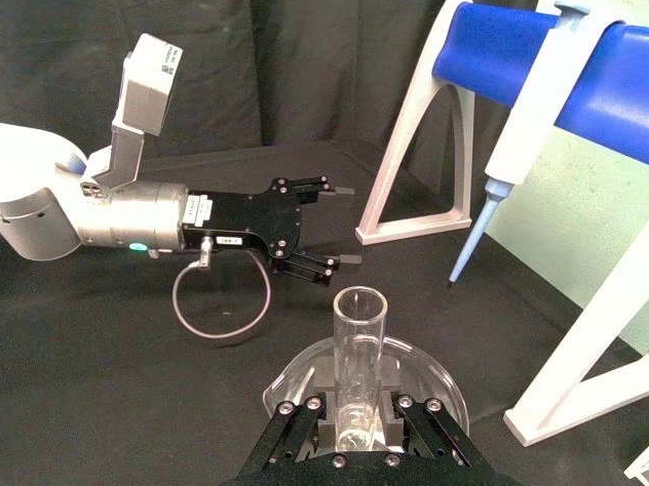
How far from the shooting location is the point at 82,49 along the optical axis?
0.584 metres

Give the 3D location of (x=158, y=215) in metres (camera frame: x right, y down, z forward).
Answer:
(-0.130, -0.021, 0.317)

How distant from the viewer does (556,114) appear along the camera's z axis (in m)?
0.276

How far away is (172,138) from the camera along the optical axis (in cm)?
69.6

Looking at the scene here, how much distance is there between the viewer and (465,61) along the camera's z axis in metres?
0.373

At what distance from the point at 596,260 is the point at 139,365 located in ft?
2.424

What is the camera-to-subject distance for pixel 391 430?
13.7cm

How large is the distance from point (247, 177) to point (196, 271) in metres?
0.250

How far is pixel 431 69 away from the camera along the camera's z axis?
0.415 meters

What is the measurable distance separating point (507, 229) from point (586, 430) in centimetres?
63.0

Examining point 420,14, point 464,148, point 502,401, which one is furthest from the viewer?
point 420,14

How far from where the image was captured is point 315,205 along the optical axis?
1.939 ft

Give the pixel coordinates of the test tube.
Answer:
(356, 351)

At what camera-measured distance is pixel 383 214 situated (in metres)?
0.577

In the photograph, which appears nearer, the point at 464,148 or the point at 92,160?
the point at 92,160

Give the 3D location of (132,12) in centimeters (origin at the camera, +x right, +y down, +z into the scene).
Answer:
(-27.5, -33.1, 57.5)

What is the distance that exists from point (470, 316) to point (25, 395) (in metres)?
0.408

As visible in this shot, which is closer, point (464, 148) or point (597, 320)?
point (597, 320)
